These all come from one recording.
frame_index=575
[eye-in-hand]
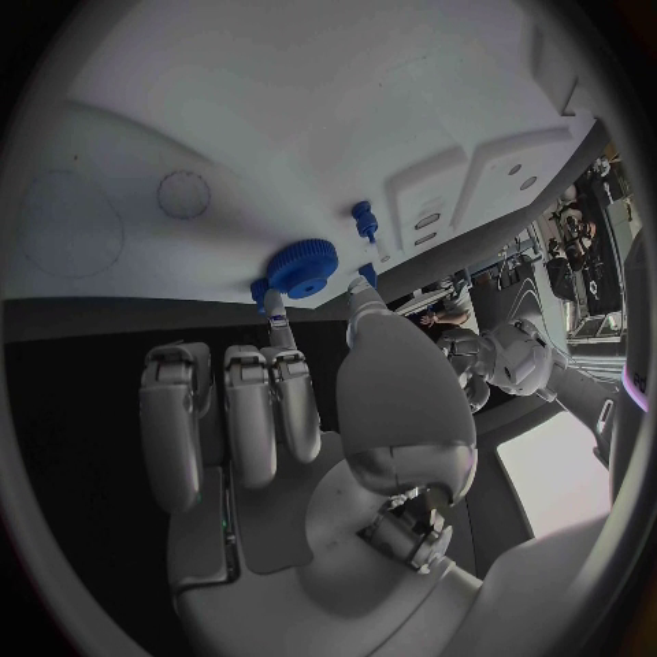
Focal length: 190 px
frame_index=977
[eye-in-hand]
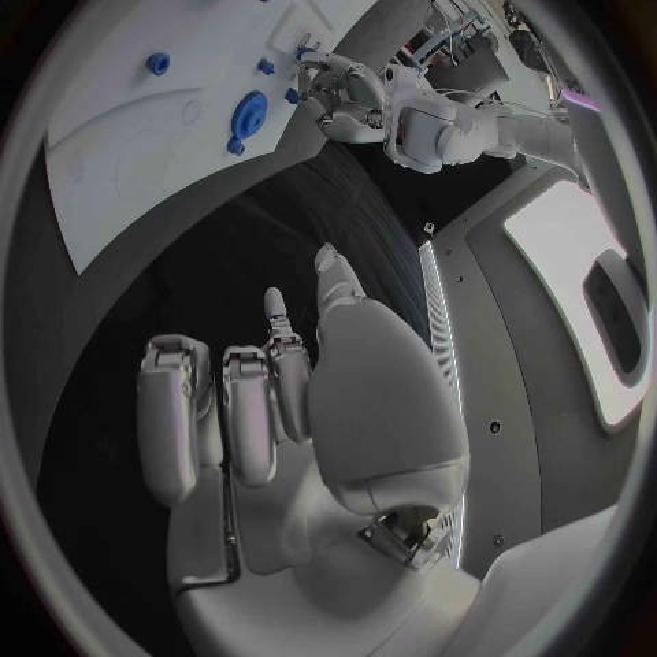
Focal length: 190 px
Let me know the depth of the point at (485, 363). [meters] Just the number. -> 1.141
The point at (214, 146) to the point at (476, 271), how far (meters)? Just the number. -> 2.366
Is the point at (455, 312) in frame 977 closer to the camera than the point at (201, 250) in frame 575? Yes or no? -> no
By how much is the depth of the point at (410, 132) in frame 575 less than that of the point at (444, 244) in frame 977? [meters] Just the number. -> 2.269
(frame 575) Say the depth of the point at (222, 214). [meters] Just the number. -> 0.076
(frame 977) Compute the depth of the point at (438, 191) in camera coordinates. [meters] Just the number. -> 2.224
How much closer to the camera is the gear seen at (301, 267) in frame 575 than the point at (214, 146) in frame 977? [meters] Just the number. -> 0.041
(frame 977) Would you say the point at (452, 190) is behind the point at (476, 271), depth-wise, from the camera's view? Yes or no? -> yes
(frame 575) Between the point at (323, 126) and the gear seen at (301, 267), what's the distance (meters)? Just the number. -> 0.086
